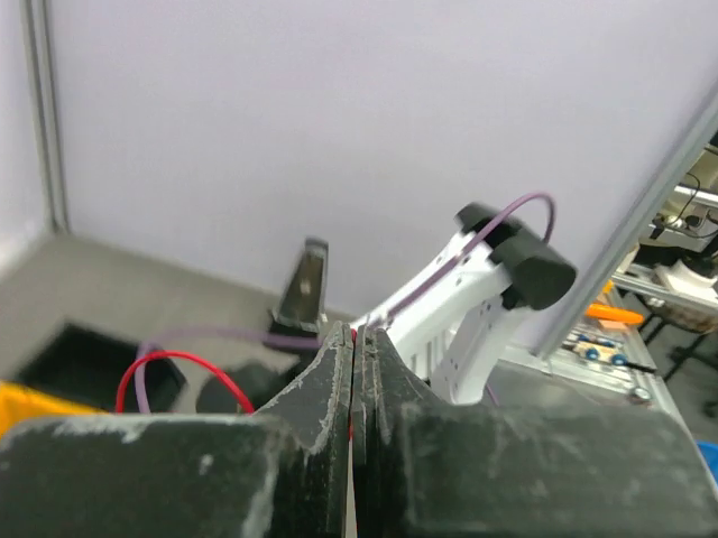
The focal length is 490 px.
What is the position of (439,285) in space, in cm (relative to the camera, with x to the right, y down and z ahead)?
(7.8, 1.6, 47.2)

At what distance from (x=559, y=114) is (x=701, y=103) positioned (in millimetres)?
202

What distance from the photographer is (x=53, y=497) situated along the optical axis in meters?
0.03

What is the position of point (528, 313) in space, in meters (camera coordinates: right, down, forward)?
(0.189, 0.049, 0.533)

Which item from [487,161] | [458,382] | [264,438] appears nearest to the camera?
[264,438]

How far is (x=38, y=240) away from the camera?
0.93 metres

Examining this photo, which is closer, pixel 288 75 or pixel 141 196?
pixel 288 75

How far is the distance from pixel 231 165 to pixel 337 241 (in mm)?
236

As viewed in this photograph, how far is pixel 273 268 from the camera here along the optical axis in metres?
0.98

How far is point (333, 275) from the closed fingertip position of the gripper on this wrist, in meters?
0.83

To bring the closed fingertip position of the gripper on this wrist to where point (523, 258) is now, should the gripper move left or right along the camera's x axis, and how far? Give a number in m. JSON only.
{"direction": "right", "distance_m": 0.152}

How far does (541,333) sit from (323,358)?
96.5cm

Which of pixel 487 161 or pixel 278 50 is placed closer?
pixel 278 50

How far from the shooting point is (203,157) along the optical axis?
34.02 inches

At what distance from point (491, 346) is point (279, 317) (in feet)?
1.25

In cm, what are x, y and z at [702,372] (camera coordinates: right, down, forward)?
(173.0, 52.2, 237.8)

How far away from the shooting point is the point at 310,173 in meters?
0.86

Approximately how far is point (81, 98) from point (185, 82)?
0.19 meters

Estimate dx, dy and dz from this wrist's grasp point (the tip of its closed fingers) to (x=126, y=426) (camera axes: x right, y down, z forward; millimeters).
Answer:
(-16, -8, -116)

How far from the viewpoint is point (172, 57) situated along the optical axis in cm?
77.3

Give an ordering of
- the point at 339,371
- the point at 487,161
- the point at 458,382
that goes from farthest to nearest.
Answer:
1. the point at 487,161
2. the point at 458,382
3. the point at 339,371

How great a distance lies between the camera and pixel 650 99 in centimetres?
71.5

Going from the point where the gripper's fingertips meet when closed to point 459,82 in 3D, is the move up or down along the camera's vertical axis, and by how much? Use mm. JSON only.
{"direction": "up", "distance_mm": 306}

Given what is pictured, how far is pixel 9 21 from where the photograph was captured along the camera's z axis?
2.373ft

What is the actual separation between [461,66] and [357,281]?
0.44 m

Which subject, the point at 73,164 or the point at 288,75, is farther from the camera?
the point at 73,164

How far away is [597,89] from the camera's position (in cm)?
71.8
